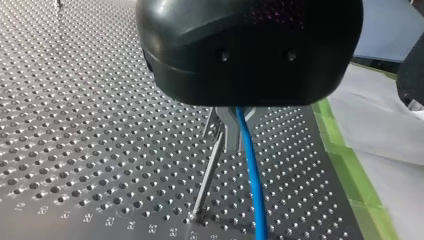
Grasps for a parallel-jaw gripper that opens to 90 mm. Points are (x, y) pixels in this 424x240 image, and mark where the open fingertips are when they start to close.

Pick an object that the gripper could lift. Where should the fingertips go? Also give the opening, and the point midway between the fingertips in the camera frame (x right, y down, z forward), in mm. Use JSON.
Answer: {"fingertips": [[230, 156], [256, 188]], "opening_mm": 27, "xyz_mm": [16, 24, 174]}

